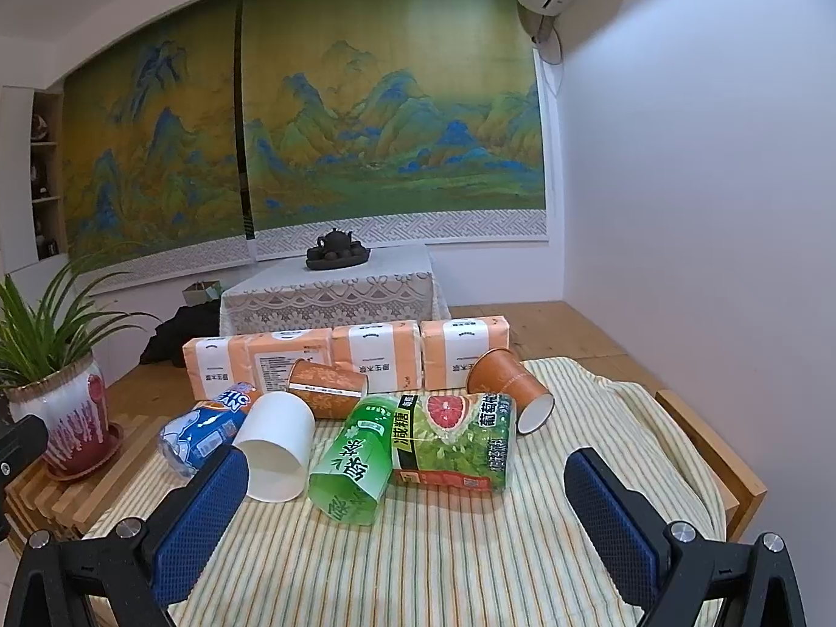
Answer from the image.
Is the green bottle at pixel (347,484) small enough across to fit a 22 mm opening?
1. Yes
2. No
2
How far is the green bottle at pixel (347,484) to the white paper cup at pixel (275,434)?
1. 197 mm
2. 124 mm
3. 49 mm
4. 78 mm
4
